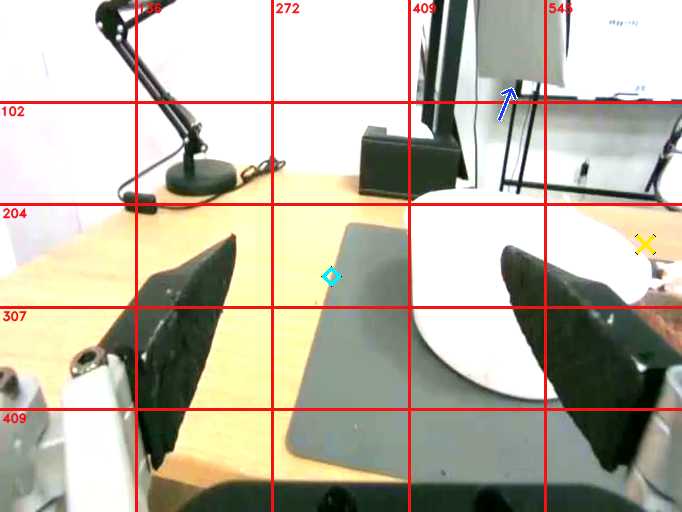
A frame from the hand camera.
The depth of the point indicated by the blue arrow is 273.5 cm.
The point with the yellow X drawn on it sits 60.9 cm from the camera.
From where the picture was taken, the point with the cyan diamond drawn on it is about 47.1 cm away.
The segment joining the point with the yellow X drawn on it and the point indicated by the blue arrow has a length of 247.6 cm.
